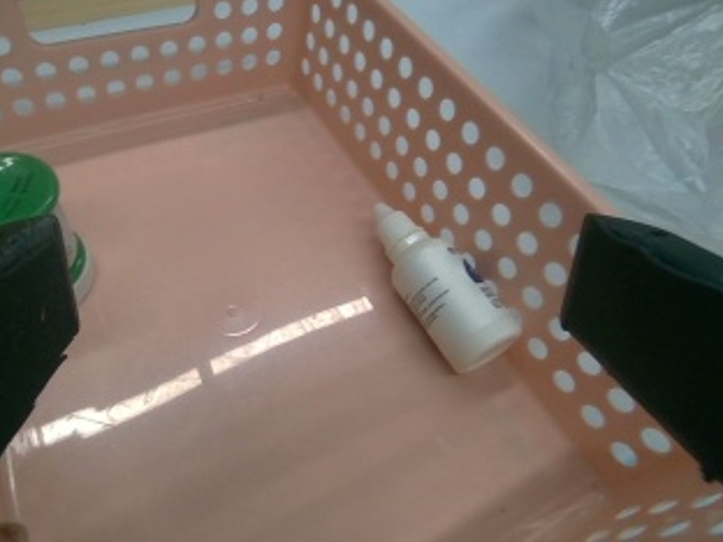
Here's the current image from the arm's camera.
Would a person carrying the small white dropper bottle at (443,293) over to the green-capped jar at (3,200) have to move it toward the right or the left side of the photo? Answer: left
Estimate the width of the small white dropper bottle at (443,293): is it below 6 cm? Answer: yes
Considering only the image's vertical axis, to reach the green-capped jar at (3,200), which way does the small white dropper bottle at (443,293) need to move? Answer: up
